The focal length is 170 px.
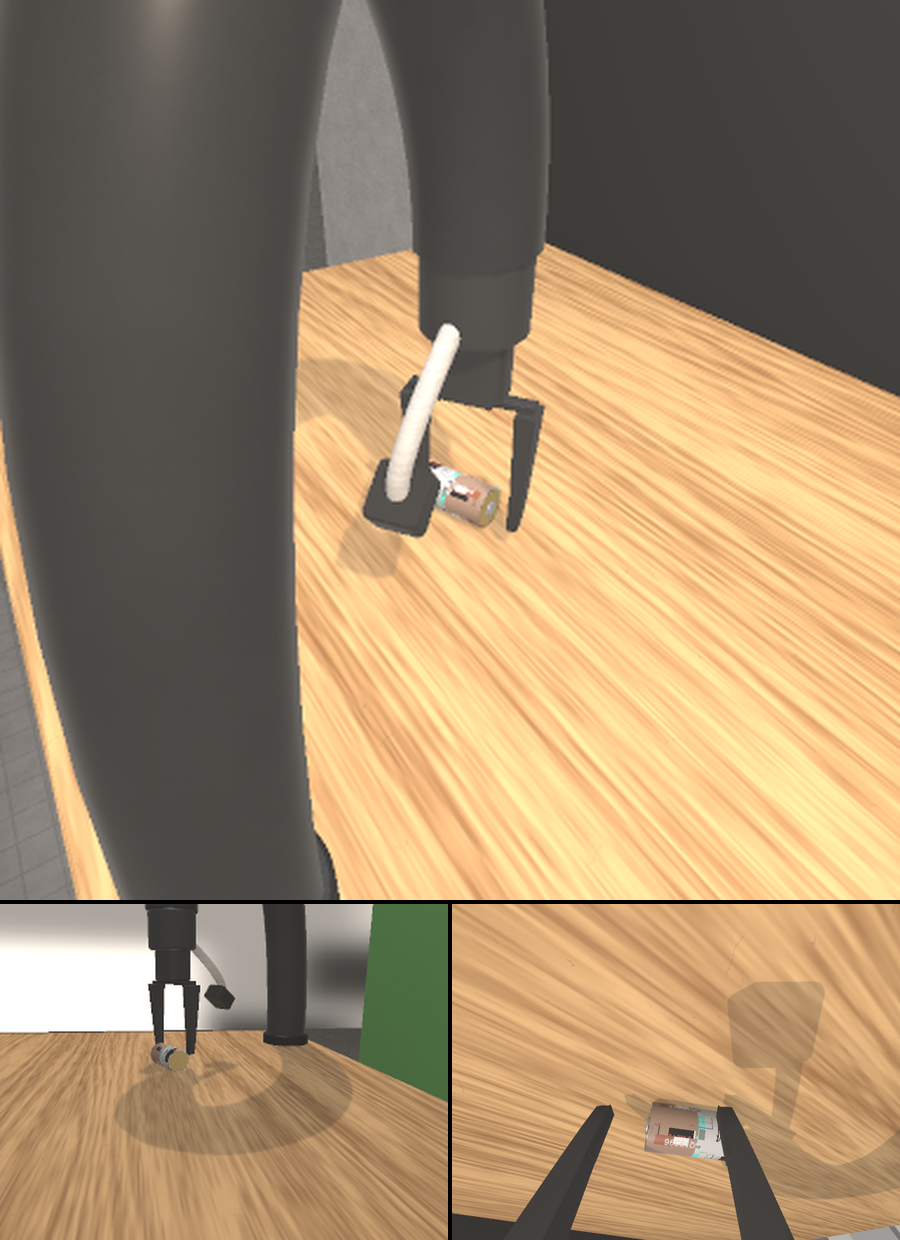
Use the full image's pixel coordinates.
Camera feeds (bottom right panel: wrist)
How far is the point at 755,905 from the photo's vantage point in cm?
6.3

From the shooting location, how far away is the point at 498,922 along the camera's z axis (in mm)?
66

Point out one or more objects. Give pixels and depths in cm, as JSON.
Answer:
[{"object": "battery", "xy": [683, 1131], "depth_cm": 10.4}]

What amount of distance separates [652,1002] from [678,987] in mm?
15

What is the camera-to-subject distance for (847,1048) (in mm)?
99

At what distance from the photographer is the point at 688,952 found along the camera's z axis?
0.07 meters

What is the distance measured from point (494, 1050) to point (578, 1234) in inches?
20.55

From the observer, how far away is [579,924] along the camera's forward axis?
0.218 ft

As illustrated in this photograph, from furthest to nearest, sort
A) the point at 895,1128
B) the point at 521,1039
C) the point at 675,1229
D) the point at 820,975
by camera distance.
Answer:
the point at 675,1229 → the point at 895,1128 → the point at 521,1039 → the point at 820,975

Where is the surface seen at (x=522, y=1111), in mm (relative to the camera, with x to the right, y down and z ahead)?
(-122, 31, 134)

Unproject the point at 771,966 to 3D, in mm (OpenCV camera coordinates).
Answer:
(42, -47, 75)

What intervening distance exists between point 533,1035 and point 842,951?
0.15 metres

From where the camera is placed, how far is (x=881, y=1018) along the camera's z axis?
0.289 ft

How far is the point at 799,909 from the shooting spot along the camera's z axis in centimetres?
6.4

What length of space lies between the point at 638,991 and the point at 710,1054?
52 millimetres

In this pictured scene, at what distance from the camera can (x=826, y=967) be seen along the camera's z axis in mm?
75

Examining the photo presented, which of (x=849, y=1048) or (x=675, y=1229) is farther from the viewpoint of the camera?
(x=675, y=1229)
